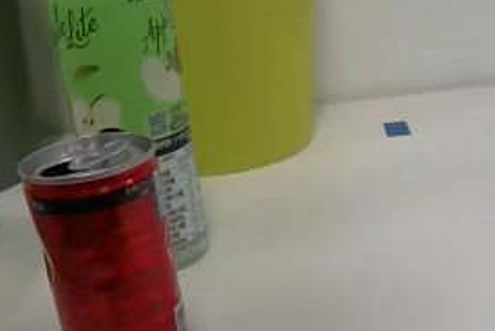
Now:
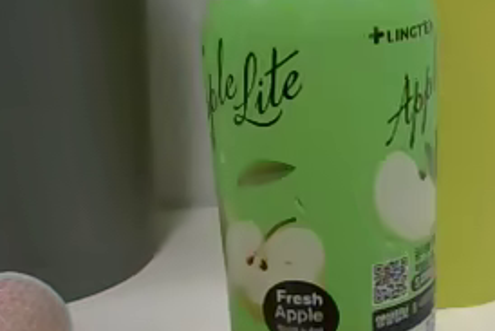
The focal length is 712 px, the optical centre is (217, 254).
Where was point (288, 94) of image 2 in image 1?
[91, 30]
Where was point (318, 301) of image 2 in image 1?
hidden
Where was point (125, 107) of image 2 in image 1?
[7, 55]
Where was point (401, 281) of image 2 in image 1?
[164, 124]
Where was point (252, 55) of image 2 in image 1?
[71, 11]
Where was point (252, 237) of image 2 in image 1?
[84, 108]
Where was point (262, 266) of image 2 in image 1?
[91, 123]
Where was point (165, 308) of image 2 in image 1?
hidden
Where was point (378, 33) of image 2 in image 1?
out of view
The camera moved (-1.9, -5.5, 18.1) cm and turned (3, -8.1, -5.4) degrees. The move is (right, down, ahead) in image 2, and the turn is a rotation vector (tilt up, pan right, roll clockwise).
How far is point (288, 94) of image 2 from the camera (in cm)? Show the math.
In image 1: (91, 30)
Lens distortion: small
Without the rotation = (91, 30) rotated by (-3, 8.1, 5.4) degrees = (213, 67)
Shift in x = 213 - 288 = -75 px
Pixels from centre = 213 - 217 = -4 px
Depth = (focal length * move right - pixels from centre * move ahead) / shift = (712 * (-1.9) - (-4) * 18.1) / (-75) = (-1352.8 - (-72.4)) / (-75) = -1280.4 / (-75) = 17.1 cm
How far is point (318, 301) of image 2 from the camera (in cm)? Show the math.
In image 1: hidden, so can't triangulate
Depth ~ 18.8 cm
